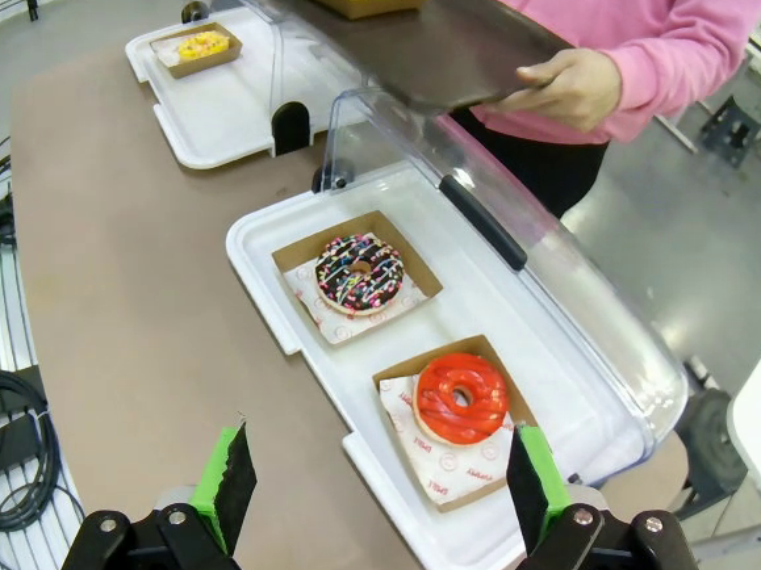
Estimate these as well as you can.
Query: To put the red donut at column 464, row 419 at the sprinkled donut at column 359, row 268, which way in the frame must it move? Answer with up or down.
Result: Up.
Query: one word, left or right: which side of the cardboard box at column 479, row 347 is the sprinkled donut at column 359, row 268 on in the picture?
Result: Left.
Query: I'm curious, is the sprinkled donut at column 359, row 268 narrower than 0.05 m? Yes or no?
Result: No.
